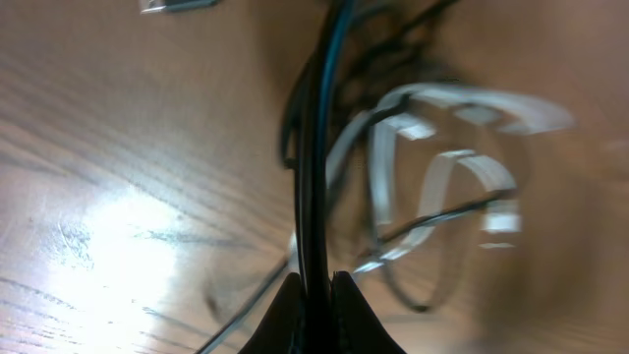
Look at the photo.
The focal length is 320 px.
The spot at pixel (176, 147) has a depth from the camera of 19.3 cm.
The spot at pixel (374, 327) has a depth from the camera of 6.3 cm.
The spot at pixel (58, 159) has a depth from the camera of 17.6 cm.
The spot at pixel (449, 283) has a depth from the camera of 28.9 cm.
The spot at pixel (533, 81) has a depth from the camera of 25.6 cm.
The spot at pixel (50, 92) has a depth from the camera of 16.7 cm.
